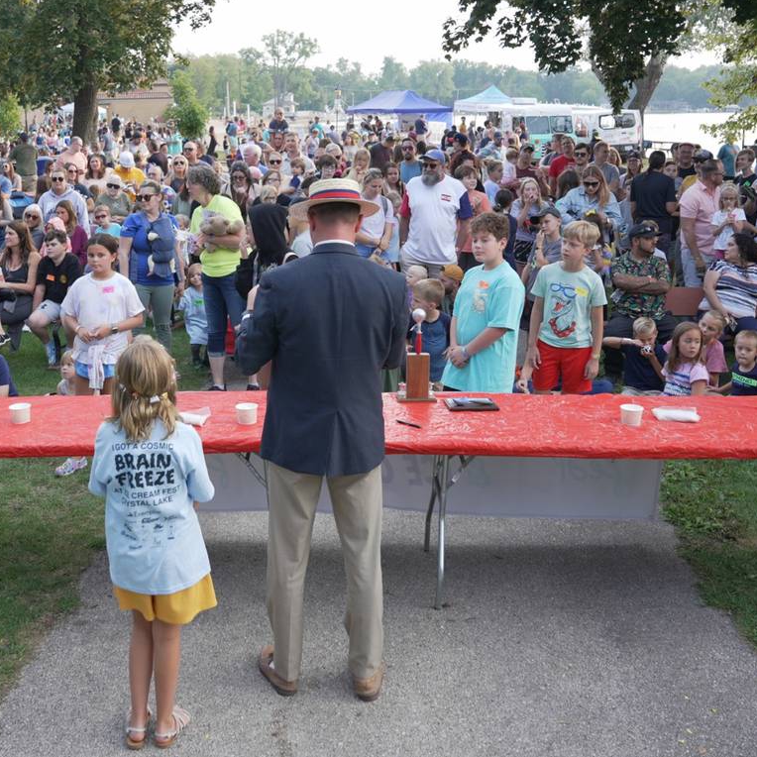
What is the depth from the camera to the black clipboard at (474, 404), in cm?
485.9
